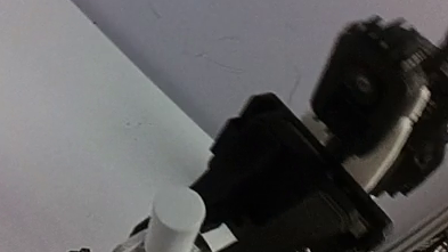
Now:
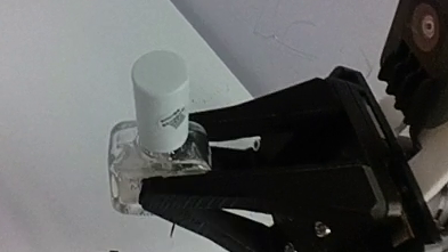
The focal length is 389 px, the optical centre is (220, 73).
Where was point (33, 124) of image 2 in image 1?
out of view
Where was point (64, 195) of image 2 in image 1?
[9, 223]
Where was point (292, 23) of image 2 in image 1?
[218, 40]
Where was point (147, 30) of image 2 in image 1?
[79, 59]
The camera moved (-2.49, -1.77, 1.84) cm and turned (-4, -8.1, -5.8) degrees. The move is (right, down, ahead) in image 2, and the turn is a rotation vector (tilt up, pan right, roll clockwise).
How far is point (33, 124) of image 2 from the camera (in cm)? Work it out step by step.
Same point in image 1: out of view, so can't triangulate
Estimated depth ~ 45.3 cm
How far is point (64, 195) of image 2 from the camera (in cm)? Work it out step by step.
Same point in image 1: (9, 223)
Lens distortion: too large to triangulate
Estimated depth ~ 42.1 cm
